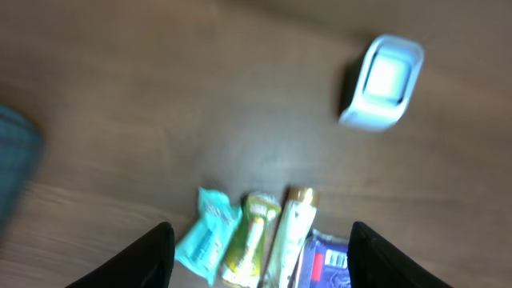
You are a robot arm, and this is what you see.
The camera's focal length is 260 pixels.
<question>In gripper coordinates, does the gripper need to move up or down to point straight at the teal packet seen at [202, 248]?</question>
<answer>In the gripper's frame, pointing straight at the teal packet seen at [202, 248] requires the gripper to move down.</answer>
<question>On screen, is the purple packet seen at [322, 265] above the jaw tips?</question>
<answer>No.</answer>
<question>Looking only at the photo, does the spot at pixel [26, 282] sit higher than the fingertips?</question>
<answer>No.</answer>
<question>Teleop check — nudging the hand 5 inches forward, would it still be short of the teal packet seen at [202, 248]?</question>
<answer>Yes.</answer>
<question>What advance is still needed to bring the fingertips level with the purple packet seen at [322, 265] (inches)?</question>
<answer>Only counting the approach direction, the purple packet seen at [322, 265] is forward of the fingertip plane by 7.4 inches.</answer>
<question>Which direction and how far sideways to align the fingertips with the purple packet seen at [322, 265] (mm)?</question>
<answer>With respect to the gripper tips, the lateral displacement of the purple packet seen at [322, 265] is 95 millimetres to the right.</answer>
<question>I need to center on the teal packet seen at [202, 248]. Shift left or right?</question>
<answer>Compared with the jaws, the teal packet seen at [202, 248] is off to the left.</answer>
